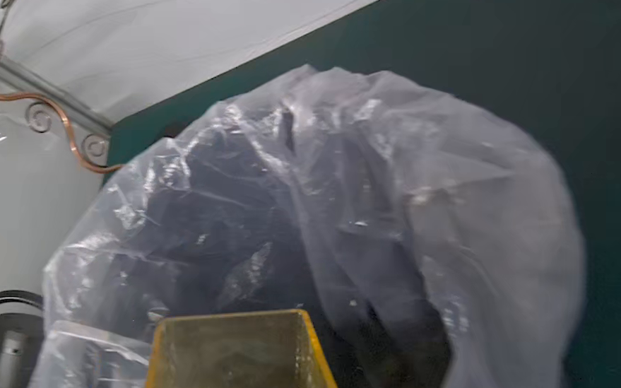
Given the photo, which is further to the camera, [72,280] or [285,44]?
[285,44]

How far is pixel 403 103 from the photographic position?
0.663 feet

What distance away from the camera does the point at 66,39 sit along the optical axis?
0.716 m

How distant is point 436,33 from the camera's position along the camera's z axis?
1.942 feet

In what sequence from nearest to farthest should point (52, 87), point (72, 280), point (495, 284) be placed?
1. point (495, 284)
2. point (72, 280)
3. point (52, 87)

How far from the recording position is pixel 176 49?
2.415 ft

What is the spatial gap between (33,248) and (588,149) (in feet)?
2.644

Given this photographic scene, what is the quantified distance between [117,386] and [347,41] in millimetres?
532

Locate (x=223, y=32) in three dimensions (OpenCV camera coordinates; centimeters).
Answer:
(-13.2, -21.8, 70.5)

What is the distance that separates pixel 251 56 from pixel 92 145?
392 millimetres

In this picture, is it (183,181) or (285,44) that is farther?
(285,44)

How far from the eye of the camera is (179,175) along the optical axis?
265mm

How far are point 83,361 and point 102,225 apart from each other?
0.242 feet

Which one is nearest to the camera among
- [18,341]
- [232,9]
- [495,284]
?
[495,284]

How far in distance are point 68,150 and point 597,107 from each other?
818 millimetres

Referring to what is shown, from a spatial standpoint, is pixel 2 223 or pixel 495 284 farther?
pixel 2 223

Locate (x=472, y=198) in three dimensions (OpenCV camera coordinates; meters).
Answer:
(0.052, 0.002, 0.169)

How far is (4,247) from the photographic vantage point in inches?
29.10

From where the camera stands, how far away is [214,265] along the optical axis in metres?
0.310

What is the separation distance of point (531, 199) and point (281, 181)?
144mm

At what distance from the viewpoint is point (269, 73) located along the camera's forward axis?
737 millimetres

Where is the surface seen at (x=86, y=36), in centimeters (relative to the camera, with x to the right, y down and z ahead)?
(-34.8, -22.7, 71.1)

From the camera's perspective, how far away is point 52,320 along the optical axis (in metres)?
0.258
